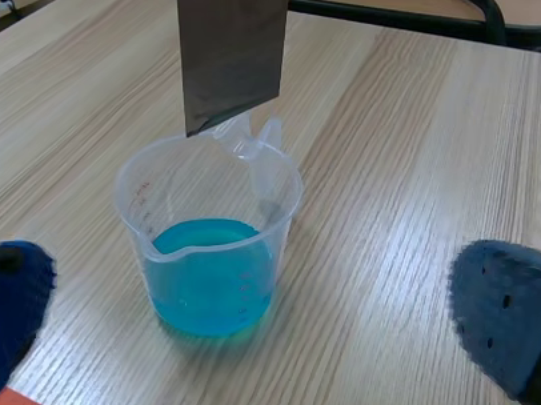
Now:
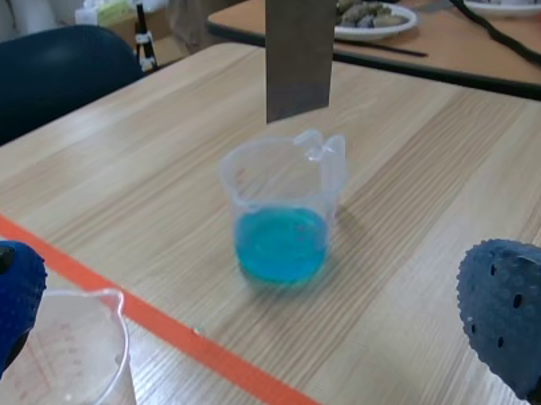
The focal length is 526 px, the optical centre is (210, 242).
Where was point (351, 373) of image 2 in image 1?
out of view
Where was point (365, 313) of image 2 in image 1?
[340, 370]
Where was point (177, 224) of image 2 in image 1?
[62, 256]
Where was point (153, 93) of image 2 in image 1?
[8, 58]
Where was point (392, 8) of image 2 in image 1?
out of view
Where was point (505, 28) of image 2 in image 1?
out of view
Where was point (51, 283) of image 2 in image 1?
out of view
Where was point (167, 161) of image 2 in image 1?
[36, 158]
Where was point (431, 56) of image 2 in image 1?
out of view
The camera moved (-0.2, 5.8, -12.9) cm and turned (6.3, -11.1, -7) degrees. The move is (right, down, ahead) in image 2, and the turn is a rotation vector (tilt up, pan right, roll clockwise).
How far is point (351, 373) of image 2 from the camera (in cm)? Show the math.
Same point in image 1: out of view, so can't triangulate
Depth ≈ 34.3 cm
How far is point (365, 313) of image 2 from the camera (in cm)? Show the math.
Same point in image 1: (340, 370)
Lens distortion: small
Corrected for the turn = (340, 370) rotated by (-6.3, 11.1, 7) degrees = (439, 468)
Shift in y = 468 - 313 = 155 px
Pixels from centre = 468 - 242 = 226 px
Depth = (focal length · move down - pixels from centre · move ahead) / shift = (526 · 5.8 - 226 · (-12.9)) / 155 = (3050.8 - (-2915.4)) / 155 = 5966.2 / 155 = 38.5 cm
